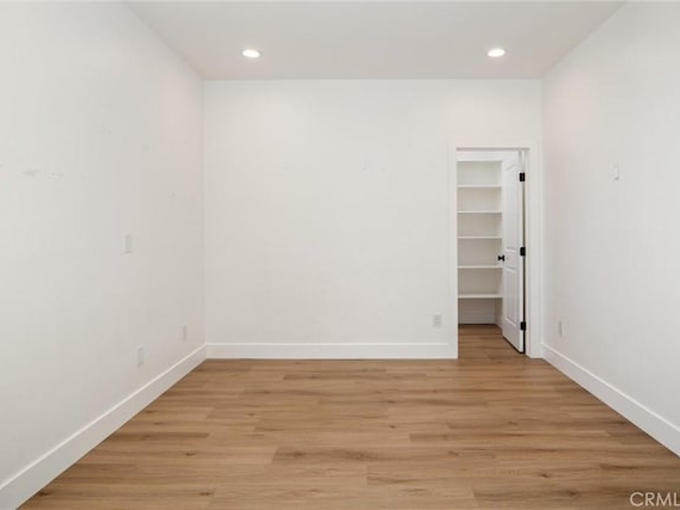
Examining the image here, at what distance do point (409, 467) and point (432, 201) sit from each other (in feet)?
8.52

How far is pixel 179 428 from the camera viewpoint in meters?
2.67

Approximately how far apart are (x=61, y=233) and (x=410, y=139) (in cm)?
305

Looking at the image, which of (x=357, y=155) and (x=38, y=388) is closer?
(x=38, y=388)

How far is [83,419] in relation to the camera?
234 centimetres

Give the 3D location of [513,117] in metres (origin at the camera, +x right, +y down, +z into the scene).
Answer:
(1.66, -1.32, 4.14)

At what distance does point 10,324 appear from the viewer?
185 cm

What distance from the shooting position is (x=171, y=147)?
345 centimetres

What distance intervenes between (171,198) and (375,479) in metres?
2.57

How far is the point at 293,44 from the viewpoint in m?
3.38

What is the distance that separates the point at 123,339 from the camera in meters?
2.74

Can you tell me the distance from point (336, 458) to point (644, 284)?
2083 millimetres

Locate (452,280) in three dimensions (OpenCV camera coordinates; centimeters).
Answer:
(108, 24, 415)

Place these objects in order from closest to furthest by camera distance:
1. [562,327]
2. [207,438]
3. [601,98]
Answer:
[207,438] < [601,98] < [562,327]

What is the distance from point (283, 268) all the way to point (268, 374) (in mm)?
1021

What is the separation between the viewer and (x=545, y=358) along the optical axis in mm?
4044

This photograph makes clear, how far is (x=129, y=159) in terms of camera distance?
283cm

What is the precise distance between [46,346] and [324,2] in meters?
2.54

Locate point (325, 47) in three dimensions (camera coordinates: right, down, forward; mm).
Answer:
(-114, -1650, 3422)

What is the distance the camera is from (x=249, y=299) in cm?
422

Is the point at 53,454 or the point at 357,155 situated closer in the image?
the point at 53,454

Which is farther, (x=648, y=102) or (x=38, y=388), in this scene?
(x=648, y=102)

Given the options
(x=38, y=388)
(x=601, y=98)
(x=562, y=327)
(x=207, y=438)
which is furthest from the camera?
(x=562, y=327)
